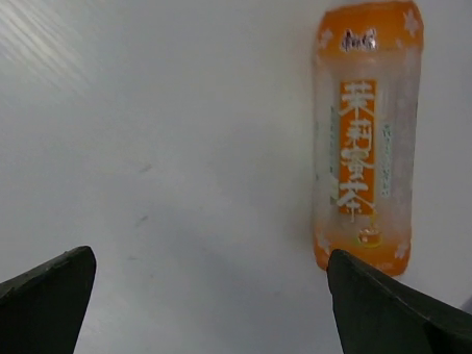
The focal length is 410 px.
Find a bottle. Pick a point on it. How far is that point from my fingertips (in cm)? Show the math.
Where the fingertips would meet: pixel (208, 257), depth ≈ 14.9 cm
Bottle: pixel (369, 42), depth ≈ 23.3 cm
Ahead = object depth − fingertip depth = 23.3 − 14.9 = 8.4 cm
Right of the fingertips ≈ 8.9 cm
Down from the fingertips ≈ -11.3 cm
Straight-line distance = √(ahead² + right² + down²) = √(8.4² + 8.9² + (-11.3)²) = 16.7 cm
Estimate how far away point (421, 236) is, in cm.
34.0
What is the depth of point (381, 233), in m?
0.257
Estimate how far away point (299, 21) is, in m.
0.279
